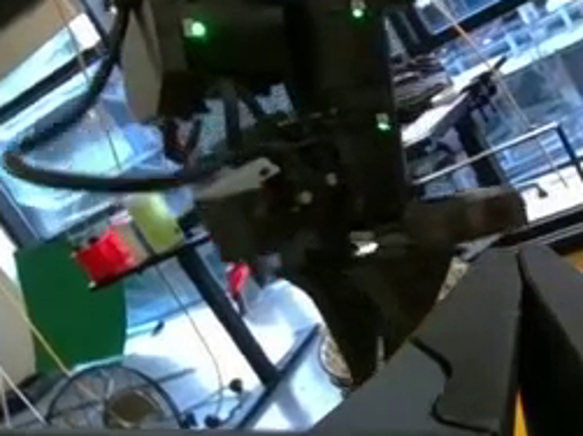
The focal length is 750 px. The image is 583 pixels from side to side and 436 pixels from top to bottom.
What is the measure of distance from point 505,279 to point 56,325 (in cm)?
405.9

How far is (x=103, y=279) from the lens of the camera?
287.6 centimetres

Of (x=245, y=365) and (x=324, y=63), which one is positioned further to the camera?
(x=245, y=365)

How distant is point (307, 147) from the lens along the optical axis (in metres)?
0.37

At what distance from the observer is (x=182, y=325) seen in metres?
3.82

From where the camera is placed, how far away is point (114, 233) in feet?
9.22

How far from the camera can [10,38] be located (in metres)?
4.00

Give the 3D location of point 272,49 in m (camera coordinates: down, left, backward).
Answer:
(-0.084, 0.008, -0.376)

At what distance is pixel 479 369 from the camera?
0.217 ft

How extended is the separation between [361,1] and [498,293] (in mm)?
314

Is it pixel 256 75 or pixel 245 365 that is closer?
pixel 256 75

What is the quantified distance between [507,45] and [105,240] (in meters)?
1.79

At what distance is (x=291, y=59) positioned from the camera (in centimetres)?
37.6

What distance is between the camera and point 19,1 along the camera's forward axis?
388.9cm

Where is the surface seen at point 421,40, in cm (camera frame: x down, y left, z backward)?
(-80.0, -58.3, -330.2)

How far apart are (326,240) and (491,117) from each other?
2248 millimetres

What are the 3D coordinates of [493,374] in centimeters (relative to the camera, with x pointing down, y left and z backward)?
(1.4, -1.8, -6.6)

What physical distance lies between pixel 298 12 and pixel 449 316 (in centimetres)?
31.6

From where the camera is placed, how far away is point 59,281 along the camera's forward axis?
12.920 ft

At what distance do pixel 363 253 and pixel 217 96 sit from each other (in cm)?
10.6
